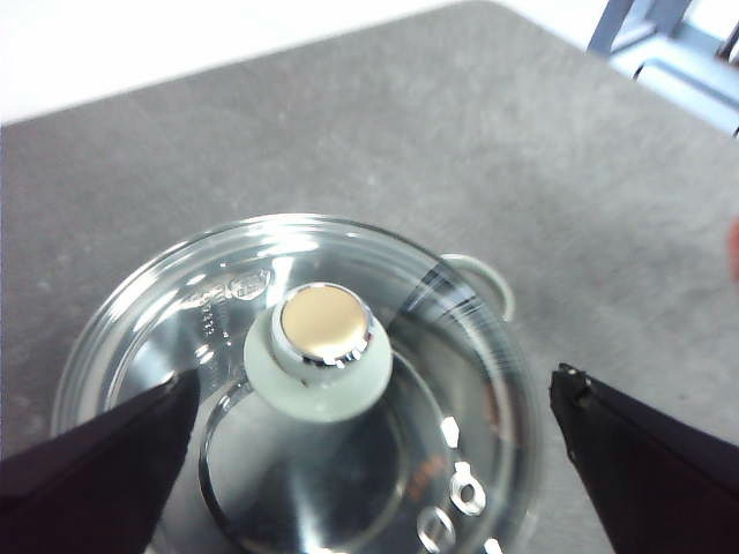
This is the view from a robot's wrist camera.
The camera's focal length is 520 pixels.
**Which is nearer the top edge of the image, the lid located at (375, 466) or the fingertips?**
the fingertips

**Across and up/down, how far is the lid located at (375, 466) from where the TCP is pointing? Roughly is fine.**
left by 1 millimeter, down by 176 millimeters

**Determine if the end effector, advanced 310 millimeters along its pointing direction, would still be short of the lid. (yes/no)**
no

